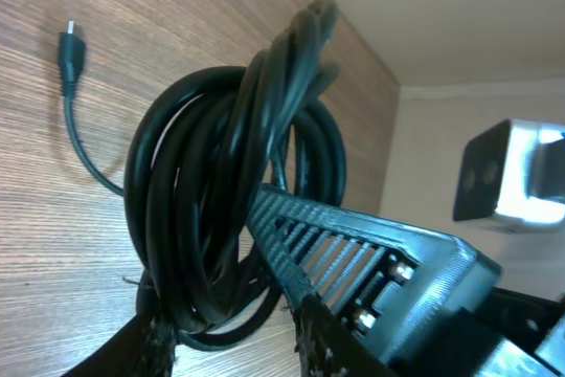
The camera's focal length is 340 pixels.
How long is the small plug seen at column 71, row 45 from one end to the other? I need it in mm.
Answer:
56 millimetres
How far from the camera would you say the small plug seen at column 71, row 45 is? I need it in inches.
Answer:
9.6 inches
